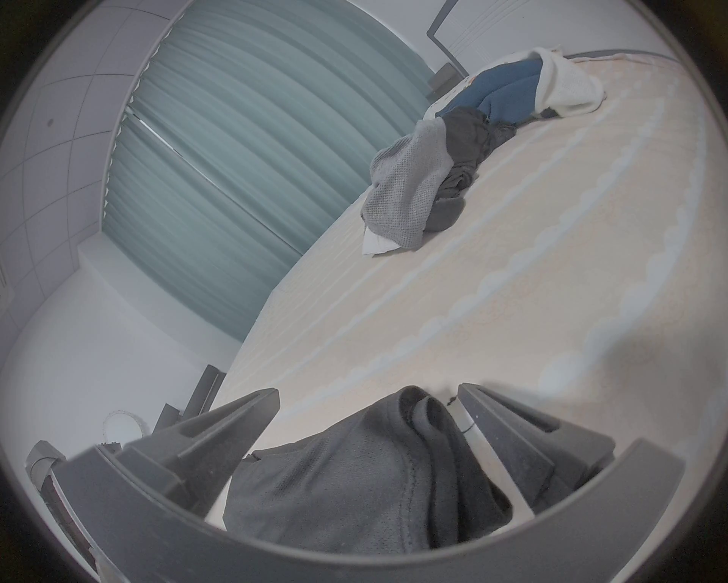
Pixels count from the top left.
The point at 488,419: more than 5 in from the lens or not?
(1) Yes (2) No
(2)
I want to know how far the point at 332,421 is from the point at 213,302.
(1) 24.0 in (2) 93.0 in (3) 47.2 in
(2)
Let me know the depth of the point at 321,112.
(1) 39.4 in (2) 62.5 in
(1)
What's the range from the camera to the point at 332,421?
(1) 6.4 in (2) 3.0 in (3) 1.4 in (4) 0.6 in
(1)
